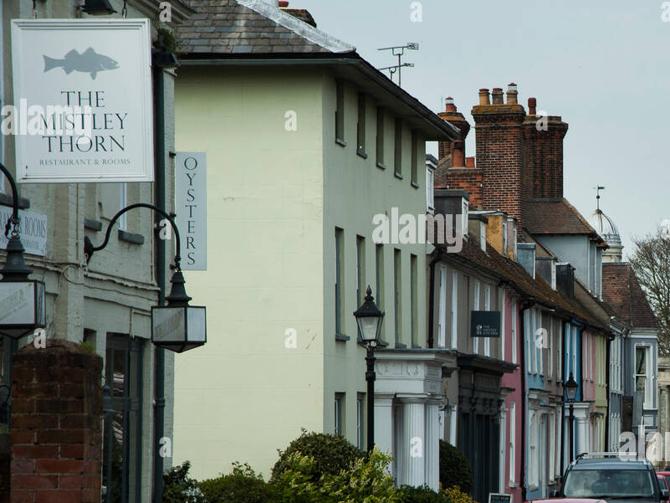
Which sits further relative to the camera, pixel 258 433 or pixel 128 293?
pixel 258 433

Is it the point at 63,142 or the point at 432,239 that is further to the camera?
the point at 432,239

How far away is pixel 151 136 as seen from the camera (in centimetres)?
1287

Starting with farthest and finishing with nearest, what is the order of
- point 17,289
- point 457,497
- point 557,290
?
point 557,290 > point 457,497 > point 17,289

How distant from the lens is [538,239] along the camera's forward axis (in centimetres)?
5804

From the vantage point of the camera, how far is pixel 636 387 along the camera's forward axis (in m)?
69.5

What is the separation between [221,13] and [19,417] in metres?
15.7

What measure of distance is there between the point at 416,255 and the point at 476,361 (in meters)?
4.12

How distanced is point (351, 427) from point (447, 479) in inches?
203

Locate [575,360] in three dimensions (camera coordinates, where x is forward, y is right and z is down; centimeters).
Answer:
(5298, 852, 385)

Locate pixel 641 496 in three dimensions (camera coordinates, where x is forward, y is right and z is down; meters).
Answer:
(26.38, 5.43, 4.34)

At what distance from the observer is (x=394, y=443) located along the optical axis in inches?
1087

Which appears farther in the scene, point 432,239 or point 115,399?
point 432,239

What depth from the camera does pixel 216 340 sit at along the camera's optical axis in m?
24.1

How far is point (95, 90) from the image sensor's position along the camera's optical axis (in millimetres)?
12960

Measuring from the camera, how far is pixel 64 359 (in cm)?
976

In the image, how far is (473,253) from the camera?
3777cm

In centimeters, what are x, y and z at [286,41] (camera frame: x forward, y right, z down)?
(2404, -77, -333)

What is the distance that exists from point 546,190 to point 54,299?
4373 cm

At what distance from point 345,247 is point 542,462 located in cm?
2380

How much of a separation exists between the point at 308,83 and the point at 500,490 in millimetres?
18461

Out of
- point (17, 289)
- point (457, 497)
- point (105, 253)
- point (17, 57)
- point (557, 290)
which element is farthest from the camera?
point (557, 290)

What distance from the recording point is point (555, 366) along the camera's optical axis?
163 ft
